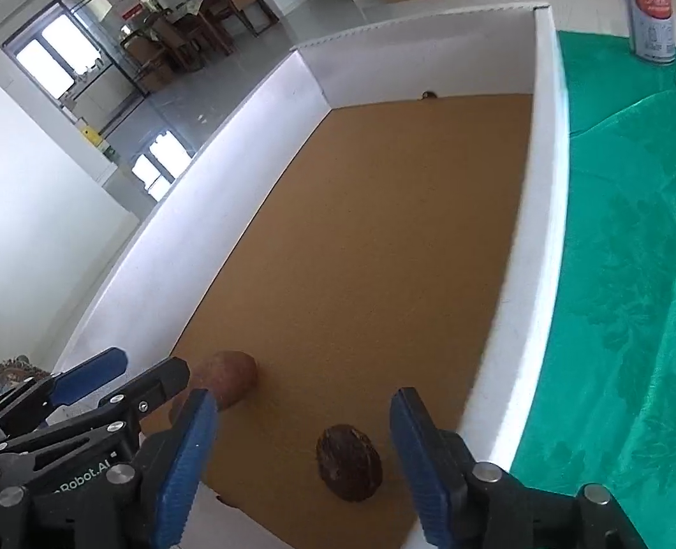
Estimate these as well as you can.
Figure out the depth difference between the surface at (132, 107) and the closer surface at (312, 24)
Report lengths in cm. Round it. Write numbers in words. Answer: One hundred thirty-three centimetres.
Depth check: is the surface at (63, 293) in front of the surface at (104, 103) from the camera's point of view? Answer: Yes.
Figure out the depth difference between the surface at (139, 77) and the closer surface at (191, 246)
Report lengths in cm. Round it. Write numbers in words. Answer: Three hundred sixty-two centimetres.
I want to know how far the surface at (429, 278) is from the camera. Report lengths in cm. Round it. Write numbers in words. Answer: Twenty-five centimetres.
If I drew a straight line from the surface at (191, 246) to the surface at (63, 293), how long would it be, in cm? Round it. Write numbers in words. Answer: One hundred seventy centimetres.
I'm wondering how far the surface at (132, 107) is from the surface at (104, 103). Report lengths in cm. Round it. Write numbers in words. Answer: Thirty-seven centimetres.
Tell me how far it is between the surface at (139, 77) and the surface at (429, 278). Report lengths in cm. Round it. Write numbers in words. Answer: Five hundred nine centimetres.
